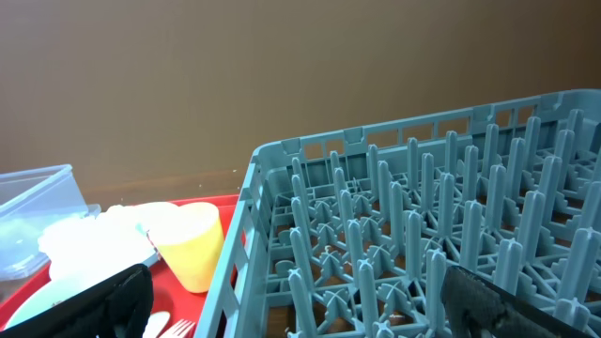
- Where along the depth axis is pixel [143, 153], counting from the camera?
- 68.0 cm
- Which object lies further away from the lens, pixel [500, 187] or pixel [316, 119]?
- pixel [316, 119]
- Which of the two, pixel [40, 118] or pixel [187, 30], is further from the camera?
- pixel [40, 118]
